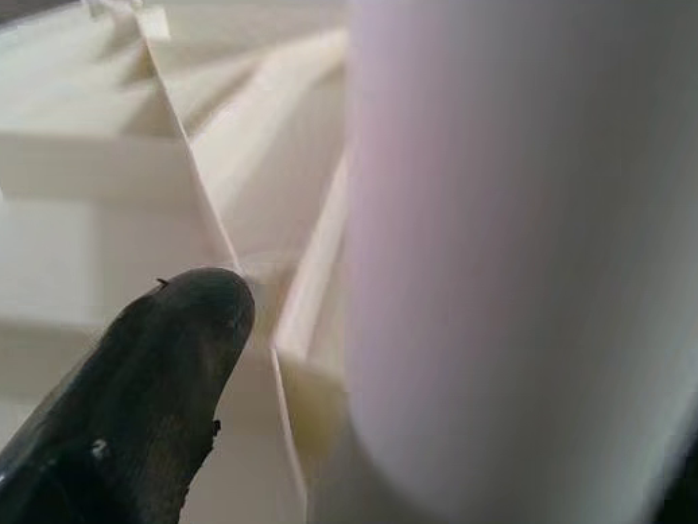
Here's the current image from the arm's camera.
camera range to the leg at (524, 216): 5.2 centimetres
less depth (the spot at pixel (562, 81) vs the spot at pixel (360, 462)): the spot at pixel (562, 81)
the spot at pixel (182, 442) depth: 7.3 centimetres
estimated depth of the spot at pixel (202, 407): 7.8 centimetres
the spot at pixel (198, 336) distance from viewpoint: 7.7 centimetres
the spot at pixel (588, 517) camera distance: 6.2 centimetres
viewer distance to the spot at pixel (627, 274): 5.2 centimetres
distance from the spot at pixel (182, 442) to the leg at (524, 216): 5.3 centimetres
